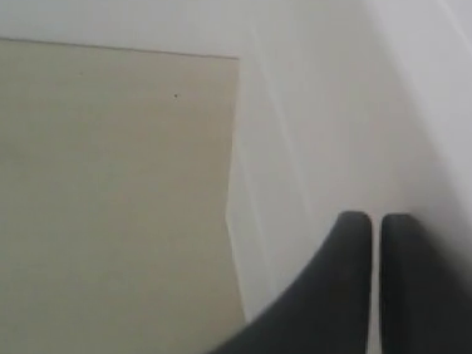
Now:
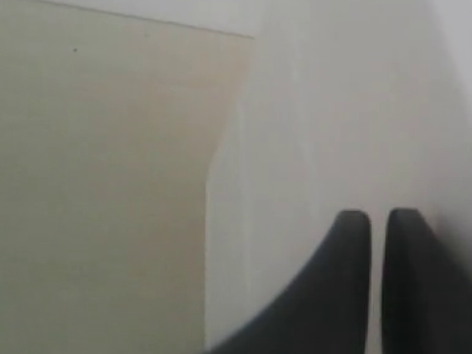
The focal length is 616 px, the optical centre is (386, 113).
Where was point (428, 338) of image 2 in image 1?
on the gripper
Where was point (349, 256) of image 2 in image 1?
on the gripper
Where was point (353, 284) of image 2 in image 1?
on the gripper
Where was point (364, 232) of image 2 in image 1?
on the gripper
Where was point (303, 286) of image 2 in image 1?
on the gripper
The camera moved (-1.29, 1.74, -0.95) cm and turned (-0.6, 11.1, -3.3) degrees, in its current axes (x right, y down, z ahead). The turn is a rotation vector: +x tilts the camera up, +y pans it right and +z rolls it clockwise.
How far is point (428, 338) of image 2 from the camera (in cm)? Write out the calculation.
Match in image 1: it moves with the camera, so can't triangulate
Estimated depth ≈ 7.3 cm
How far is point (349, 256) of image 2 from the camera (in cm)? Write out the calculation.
Match in image 1: it moves with the camera, so can't triangulate
Estimated depth ≈ 9.6 cm
